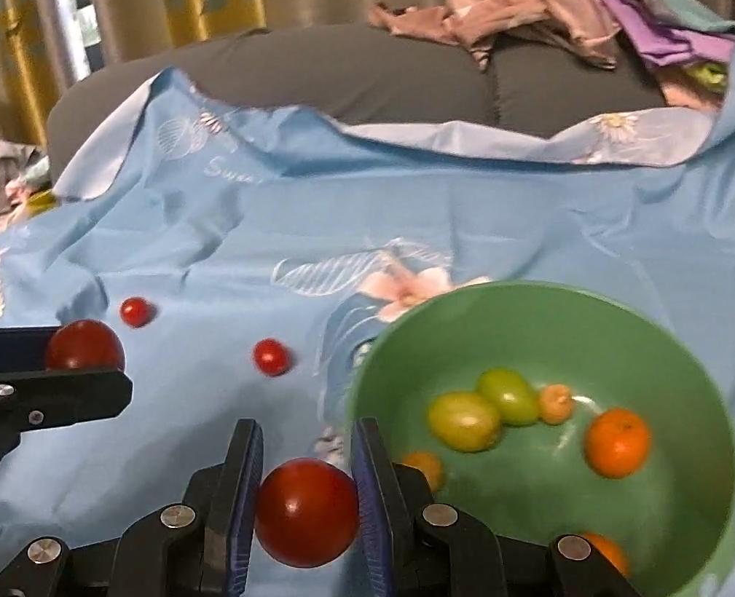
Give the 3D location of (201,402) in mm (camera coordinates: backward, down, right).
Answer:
(-302, 75, -119)

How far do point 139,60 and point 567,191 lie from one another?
0.736 m

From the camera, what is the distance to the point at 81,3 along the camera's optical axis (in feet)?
2.819

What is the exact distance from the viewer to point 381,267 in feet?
1.191

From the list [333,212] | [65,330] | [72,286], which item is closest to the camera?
[65,330]

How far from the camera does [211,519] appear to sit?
7.4cm

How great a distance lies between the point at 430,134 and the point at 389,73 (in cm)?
11.0

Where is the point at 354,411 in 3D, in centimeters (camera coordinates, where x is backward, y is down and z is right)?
(-19.8, 5.1, -0.5)

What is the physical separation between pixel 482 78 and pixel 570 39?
15.1cm

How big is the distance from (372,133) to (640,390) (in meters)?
0.468

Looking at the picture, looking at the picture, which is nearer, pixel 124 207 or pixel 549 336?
pixel 549 336

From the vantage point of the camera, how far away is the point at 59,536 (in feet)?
0.667

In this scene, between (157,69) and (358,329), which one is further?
(157,69)

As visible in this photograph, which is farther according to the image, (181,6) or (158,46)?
(158,46)

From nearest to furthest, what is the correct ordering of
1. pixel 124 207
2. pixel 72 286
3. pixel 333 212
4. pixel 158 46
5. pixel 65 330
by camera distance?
pixel 65 330 → pixel 72 286 → pixel 333 212 → pixel 124 207 → pixel 158 46

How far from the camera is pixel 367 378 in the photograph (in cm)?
21.9

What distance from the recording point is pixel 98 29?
0.807m

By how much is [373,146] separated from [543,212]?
24.6 centimetres

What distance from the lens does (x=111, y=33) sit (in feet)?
2.664

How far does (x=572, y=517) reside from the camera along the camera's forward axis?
217 mm

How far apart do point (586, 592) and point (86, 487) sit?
0.300 metres

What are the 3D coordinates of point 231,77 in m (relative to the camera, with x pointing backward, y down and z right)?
(-0.584, -0.330, -0.191)

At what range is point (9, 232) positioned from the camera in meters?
0.545
